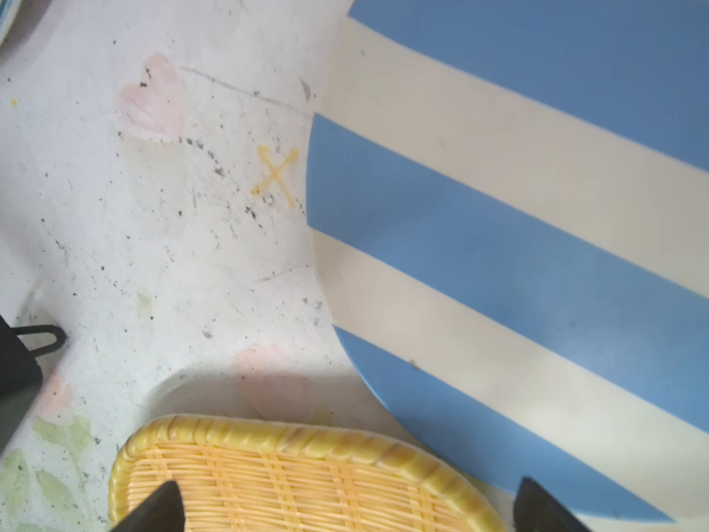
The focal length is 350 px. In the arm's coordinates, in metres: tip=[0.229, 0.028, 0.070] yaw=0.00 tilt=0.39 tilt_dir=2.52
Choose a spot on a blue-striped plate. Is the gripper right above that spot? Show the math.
Blue-striped plate: pixel (619, 237)
Spot straight below the gripper: (389, 390)
Offset right in the picture: about 0.073 m
Offset up in the picture: about 0.062 m
Picture right, in the arm's axes = (cos(yaw), sin(yaw)) = (cos(0.00), sin(0.00)) = (1.000, 0.000)
Picture up, in the arm's axes = (-sin(yaw), cos(yaw)) = (0.000, 1.000)
Move = offset right * picture right + offset up * picture up = 0.073 * (1.000, 0.000) + 0.062 * (0.000, 1.000) = (0.073, 0.062) m
Goal = tip + move = (0.229, 0.028) + (0.073, 0.062) = (0.302, 0.090) m
Length of the move = sqrt(0.073^2 + 0.062^2) = 0.096 m
Lined up (within 0.02 m)? 0.096 >= 0.02, so no
